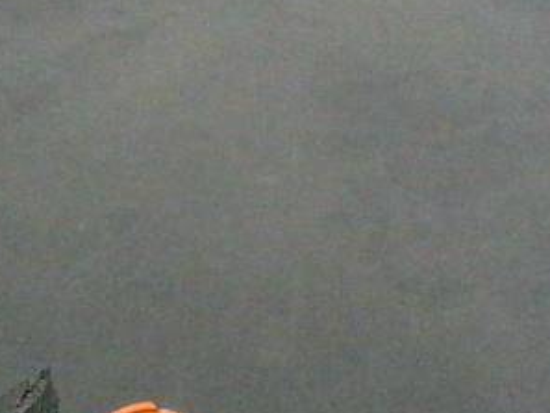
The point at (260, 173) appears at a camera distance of 50.1cm.
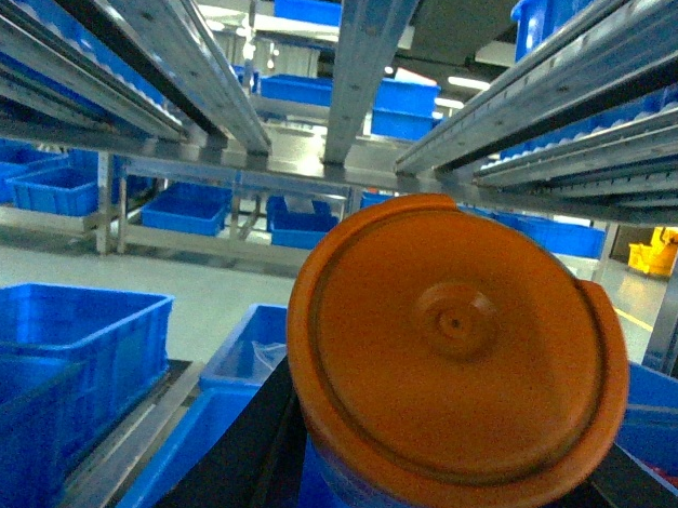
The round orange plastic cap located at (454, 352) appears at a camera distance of 6.2cm.
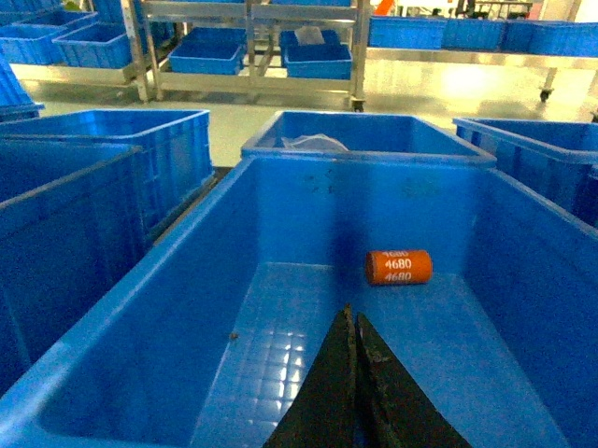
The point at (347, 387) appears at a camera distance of 6.9cm.
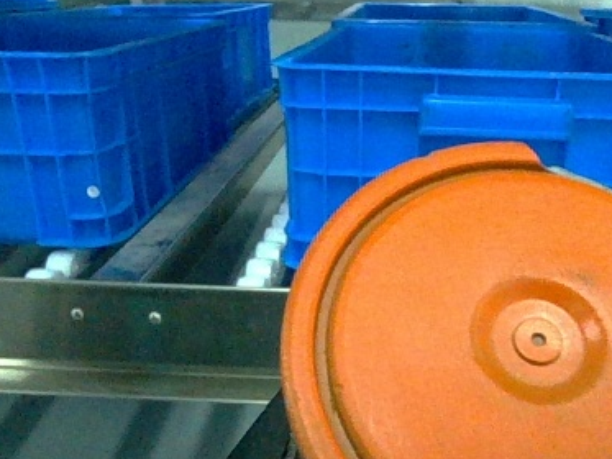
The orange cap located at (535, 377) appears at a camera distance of 6.2cm.
